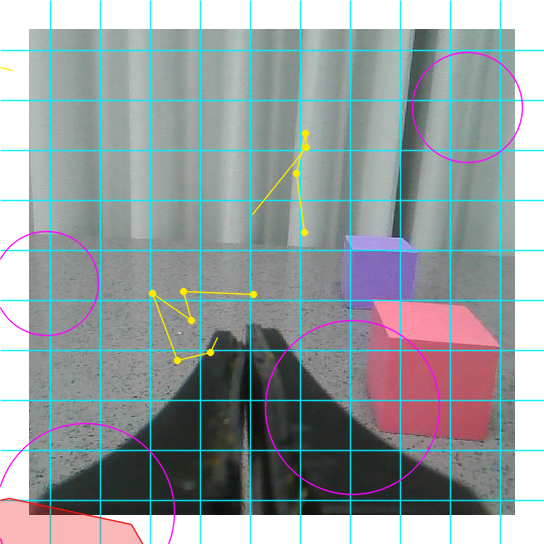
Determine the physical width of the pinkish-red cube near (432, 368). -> 7.8 centimetres.
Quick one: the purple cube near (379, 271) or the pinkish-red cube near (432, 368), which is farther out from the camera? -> The purple cube.
